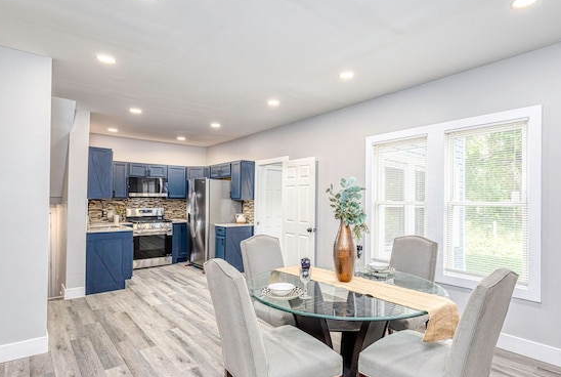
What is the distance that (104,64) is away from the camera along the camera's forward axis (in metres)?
3.23

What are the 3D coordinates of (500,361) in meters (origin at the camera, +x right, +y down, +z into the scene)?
(1.88, 1.48, 2.63)

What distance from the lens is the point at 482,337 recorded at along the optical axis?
1.44 m

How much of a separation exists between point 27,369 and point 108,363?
605mm

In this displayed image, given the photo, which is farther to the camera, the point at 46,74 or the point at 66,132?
the point at 66,132

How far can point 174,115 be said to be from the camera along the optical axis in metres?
5.12

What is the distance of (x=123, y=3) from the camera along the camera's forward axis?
222cm

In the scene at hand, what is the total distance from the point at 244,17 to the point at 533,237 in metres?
2.96

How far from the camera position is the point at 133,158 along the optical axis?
709cm

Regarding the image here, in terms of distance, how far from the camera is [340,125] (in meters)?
4.56

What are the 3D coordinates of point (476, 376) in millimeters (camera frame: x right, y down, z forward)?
(962, 921, 1510)

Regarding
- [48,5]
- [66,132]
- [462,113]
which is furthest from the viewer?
[66,132]

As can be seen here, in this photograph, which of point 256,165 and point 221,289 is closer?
point 221,289

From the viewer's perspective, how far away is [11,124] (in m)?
2.93

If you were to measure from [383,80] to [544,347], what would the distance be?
9.47ft

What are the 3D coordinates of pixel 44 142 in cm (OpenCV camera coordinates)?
(-214, -41, 307)

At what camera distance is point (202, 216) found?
6417mm

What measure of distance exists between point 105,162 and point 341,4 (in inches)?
167

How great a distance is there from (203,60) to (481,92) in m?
2.70

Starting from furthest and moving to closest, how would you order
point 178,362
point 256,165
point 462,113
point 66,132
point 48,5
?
point 256,165, point 66,132, point 462,113, point 178,362, point 48,5

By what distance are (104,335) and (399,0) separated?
3.88 meters

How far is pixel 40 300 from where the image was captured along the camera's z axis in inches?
118

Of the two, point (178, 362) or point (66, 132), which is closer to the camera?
point (178, 362)
